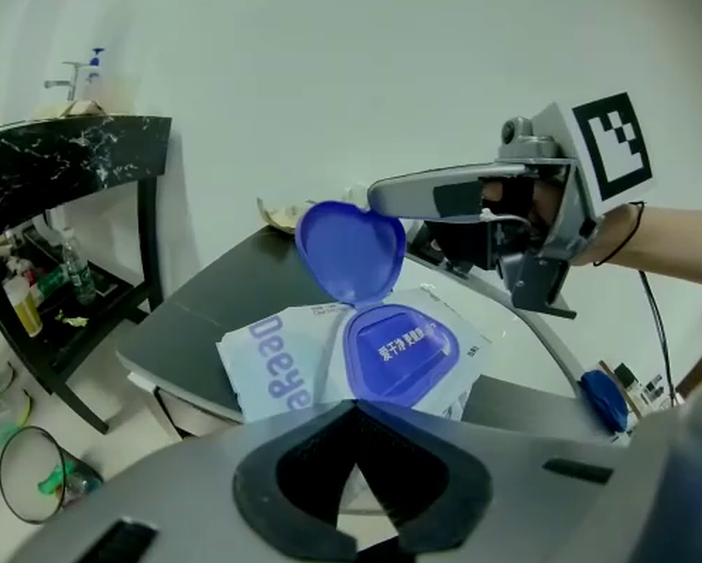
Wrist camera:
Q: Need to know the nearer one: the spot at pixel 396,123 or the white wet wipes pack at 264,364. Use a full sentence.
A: Looking at the spot at pixel 396,123 and the white wet wipes pack at 264,364, what sits nearer the lens is the white wet wipes pack at 264,364.
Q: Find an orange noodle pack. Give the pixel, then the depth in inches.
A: The camera can't see the orange noodle pack from here.
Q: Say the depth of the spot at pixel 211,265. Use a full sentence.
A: The spot at pixel 211,265 is at a depth of 6.3 inches.
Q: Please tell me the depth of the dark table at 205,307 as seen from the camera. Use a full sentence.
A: Looking through the camera, the dark table at 205,307 is about 4.9 inches away.
